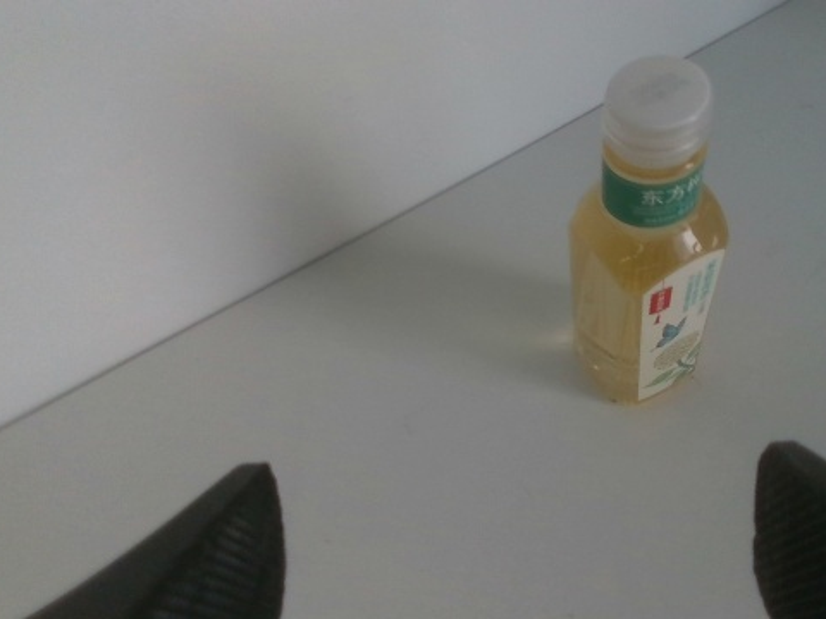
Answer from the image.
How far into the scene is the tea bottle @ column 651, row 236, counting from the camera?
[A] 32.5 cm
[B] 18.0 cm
[A]

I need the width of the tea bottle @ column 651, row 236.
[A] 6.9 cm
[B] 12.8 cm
[A]

